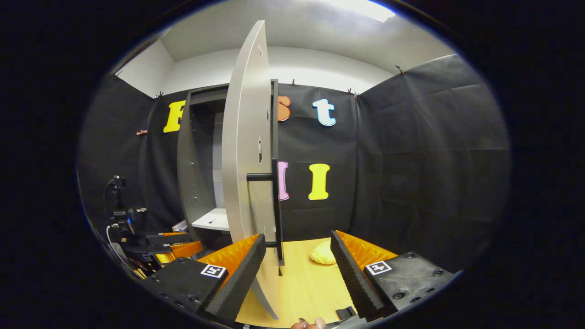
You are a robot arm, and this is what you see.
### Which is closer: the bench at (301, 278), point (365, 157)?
The bench at (301, 278)

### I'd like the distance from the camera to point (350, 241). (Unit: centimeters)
10.9 cm

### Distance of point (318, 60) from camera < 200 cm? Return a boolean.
True

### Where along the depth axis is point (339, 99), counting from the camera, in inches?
42.6 in

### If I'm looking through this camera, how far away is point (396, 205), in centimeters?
73.8 cm

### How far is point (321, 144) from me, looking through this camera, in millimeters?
1056 mm

